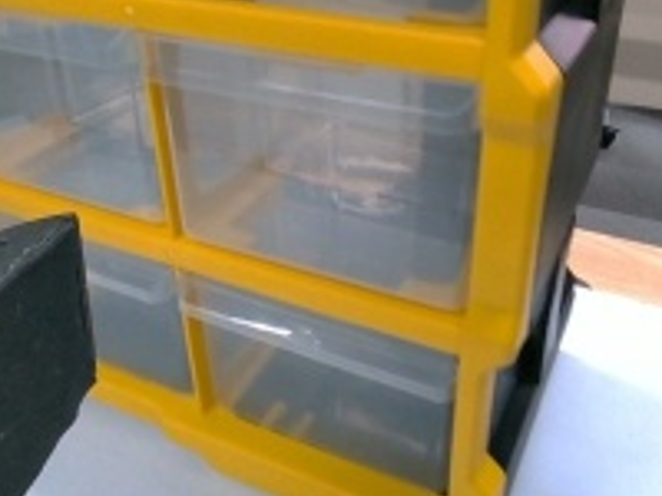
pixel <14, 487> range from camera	81mm
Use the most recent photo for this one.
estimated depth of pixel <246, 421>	327mm
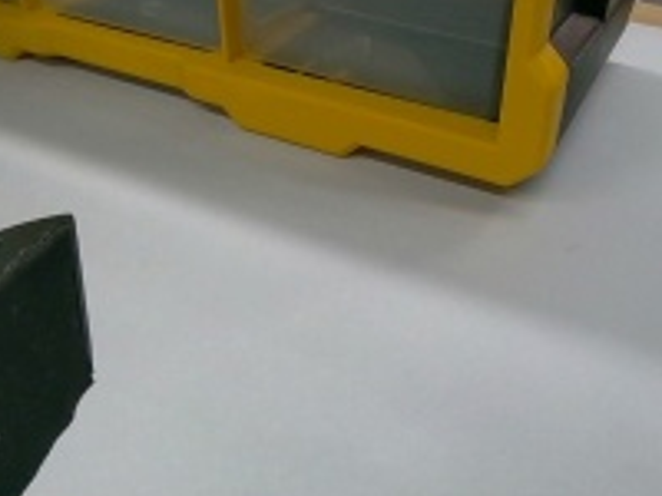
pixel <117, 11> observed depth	323mm
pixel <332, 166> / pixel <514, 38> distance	86mm
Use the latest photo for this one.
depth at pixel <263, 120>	289mm
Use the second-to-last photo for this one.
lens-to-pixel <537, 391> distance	305mm
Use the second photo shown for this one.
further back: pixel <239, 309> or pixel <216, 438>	Pixel <239, 309>
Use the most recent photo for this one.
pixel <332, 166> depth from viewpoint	274mm
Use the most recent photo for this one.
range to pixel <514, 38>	220mm
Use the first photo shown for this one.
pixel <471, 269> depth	216mm
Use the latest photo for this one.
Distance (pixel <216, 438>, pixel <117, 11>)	221mm
